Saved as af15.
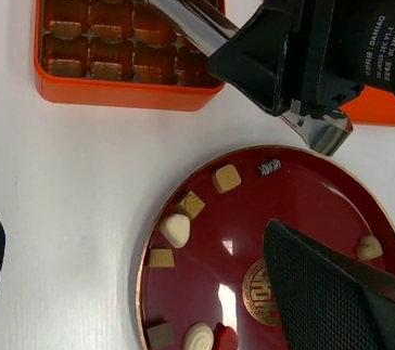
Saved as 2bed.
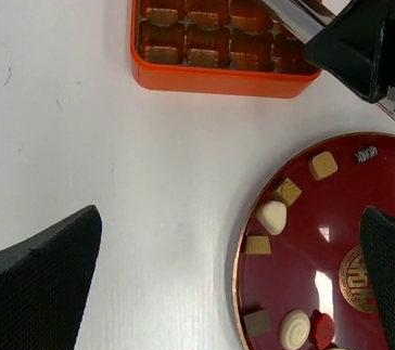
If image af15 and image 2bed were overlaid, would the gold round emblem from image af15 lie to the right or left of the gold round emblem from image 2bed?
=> left
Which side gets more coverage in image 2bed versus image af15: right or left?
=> left
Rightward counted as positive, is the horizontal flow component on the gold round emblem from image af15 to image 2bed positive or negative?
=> positive
